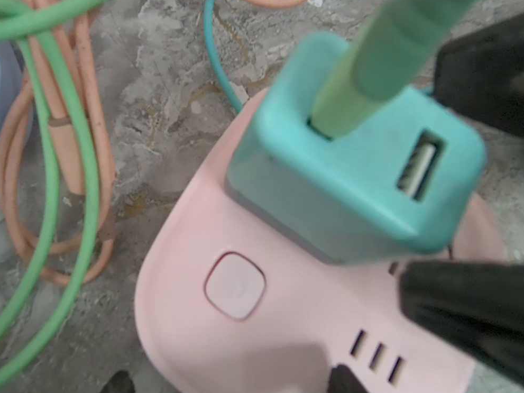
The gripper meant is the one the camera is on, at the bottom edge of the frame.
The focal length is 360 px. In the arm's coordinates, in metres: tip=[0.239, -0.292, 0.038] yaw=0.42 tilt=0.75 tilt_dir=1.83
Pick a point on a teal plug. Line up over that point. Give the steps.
Teal plug: at (375, 179)
Spot straight below the gripper: (227, 389)
Error right in the image ≈ 0.018 m
Error up in the image ≈ 0.041 m
Image right, in the arm's axes = (cos(yaw), sin(yaw)) = (cos(0.42), sin(0.42)) = (0.913, 0.408)
Image up, in the arm's axes = (-sin(yaw), cos(yaw)) = (-0.408, 0.913)
Move = error right · image right + error up · image up = 0.018 · (0.913, 0.408) + 0.041 · (-0.408, 0.913) = (0.000, 0.045) m
Target = tip + move = (0.239, -0.292) + (0.000, 0.045) = (0.239, -0.247) m
Length of the move = √(0.000² + 0.045²) = 0.045 m
Already lined up (within 0.02 m)? 0.045 ≥ 0.02, so no
